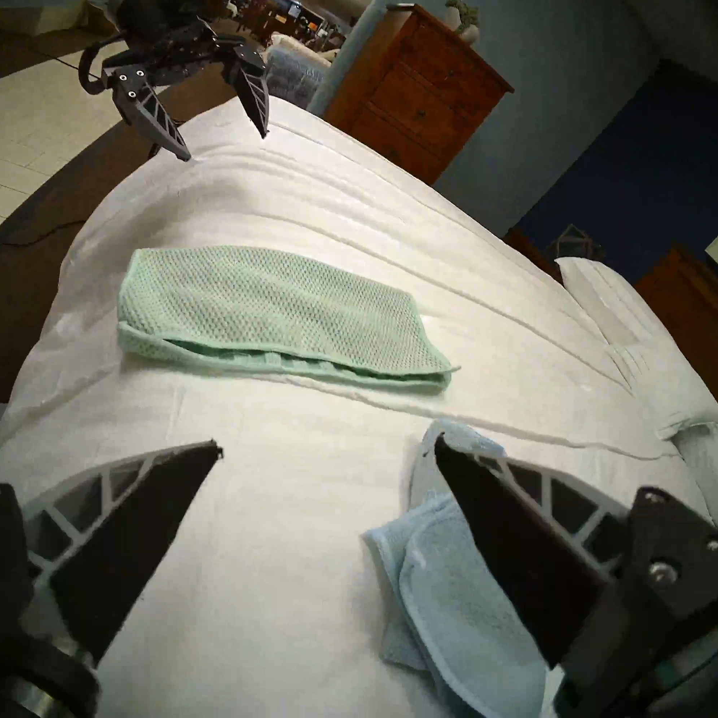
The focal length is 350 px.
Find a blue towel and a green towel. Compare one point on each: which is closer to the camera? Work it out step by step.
Blue towel: at (456, 626), depth ~ 15.4 cm
Green towel: at (205, 307), depth ~ 24.6 cm
Compare the depths: 15.4 < 24.6
Closer: blue towel
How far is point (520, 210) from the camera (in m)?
2.525
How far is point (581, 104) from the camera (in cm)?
195.1
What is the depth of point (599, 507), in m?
0.063
